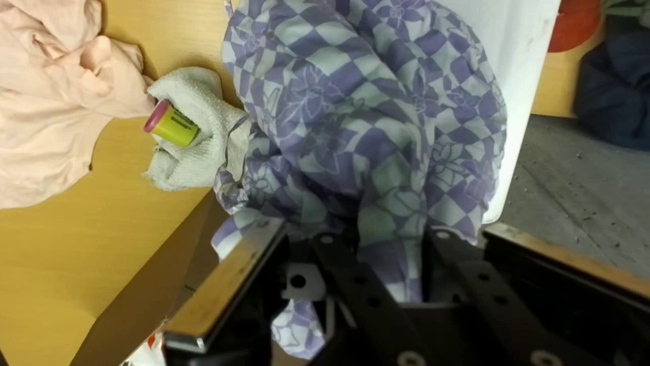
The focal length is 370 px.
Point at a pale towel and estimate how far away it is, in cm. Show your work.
Location: (184, 166)
Opposite edges: (195, 187), (201, 68)
Size in pixels = √((201 - 195)² + (187 - 68)²) = 119 px
True size ≈ 15.9 cm
Distance from the camera = focal length × true size / size in pixels = 370 × 15.9 / 119 = 49.4 cm
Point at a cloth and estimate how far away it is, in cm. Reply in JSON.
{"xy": [73, 84], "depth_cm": 47.9}
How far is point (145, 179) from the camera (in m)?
0.596
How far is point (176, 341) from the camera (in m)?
0.080
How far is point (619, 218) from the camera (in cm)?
37.5
